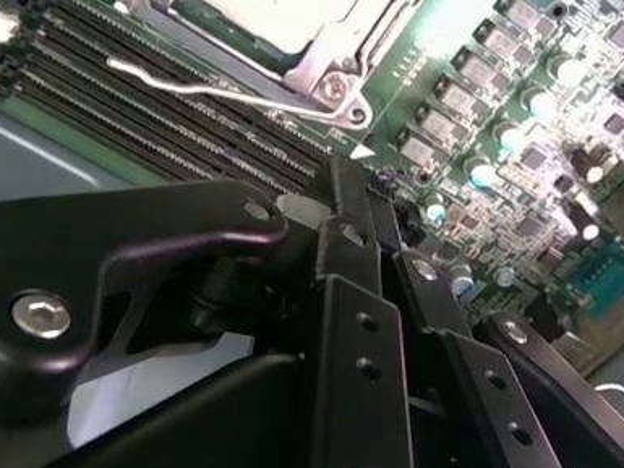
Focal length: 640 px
Along the viewing direction, how far away is pixel <537, 319> in cm? Reply in plain English.
Answer: Its depth is about 24.0 cm.
Need depth of pixel <483, 107> from the camera. (Unit: cm) Reply in plain English.
Answer: I'd say 20.8 cm.
I'd like to know the distance between pixel <94, 326> and pixel <334, 96>. (Unit: cm) Reply in plain English.
Answer: approx 14.3 cm
Check whether the distance from the camera to pixel <94, 326> exceeds 6 cm. (Y/N)
Answer: Y.
What's the distance to pixel <294, 227> from the camera position in cm? Reply in plain English.
Answer: Looks like 12.1 cm.
